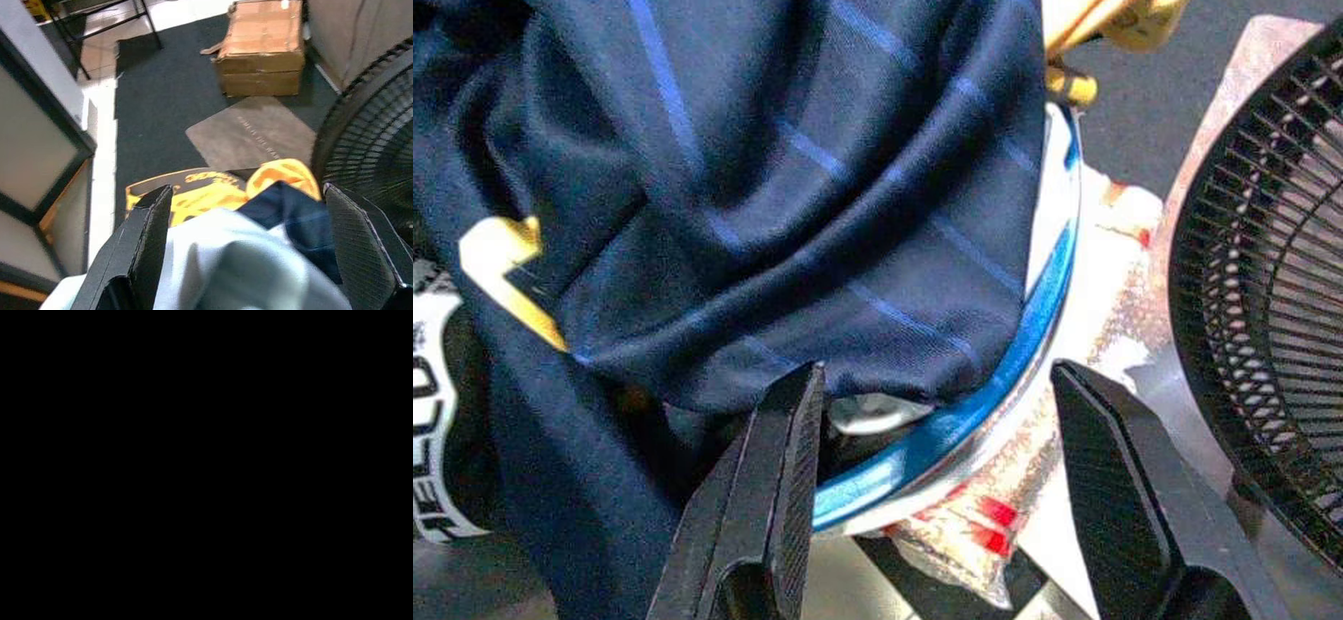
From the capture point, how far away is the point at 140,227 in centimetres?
8.1

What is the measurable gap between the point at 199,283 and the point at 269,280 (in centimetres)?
3.2

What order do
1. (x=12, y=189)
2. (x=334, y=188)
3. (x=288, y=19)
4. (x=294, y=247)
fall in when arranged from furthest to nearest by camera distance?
(x=288, y=19) > (x=12, y=189) > (x=294, y=247) > (x=334, y=188)

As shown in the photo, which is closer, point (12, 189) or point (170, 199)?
point (170, 199)

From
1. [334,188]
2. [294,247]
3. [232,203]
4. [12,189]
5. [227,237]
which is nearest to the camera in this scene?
[334,188]

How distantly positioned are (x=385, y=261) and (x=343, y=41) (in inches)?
37.20

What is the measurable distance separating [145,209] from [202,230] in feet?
0.157

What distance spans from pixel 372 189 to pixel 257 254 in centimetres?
29.6

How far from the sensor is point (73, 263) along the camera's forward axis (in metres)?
0.833

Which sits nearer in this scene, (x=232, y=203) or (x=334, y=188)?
(x=334, y=188)

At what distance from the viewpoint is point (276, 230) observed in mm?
167

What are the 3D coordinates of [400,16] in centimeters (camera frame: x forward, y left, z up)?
(62.1, -42.6, 30.4)

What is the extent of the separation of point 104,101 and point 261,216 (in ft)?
3.690

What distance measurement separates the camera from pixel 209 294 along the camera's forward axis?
4.93 inches

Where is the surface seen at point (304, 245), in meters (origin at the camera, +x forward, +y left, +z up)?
(0.151, -0.053, -0.049)

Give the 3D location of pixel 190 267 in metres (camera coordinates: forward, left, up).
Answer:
(0.120, 0.007, -0.047)

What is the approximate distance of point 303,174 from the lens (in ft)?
0.854

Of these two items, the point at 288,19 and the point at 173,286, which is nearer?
the point at 173,286

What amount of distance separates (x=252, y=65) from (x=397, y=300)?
930 mm

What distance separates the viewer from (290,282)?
12.5cm

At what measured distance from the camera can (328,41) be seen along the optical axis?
94.0cm

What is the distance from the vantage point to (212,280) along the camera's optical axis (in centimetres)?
12.5

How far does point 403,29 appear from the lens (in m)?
0.622
